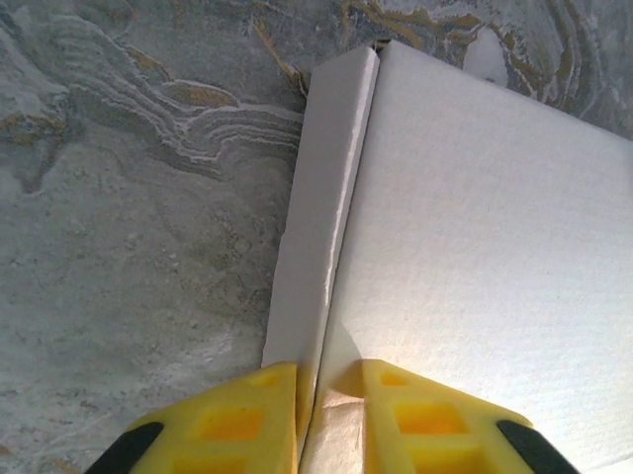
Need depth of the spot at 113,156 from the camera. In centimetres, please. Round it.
Roughly 9 cm
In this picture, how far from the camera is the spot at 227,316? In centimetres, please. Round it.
Roughly 11 cm
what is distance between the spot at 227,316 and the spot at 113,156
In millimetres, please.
Roughly 50 mm
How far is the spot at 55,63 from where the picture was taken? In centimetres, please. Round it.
Roughly 8 cm
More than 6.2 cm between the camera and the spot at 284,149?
Yep
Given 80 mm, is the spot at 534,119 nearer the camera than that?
Nope
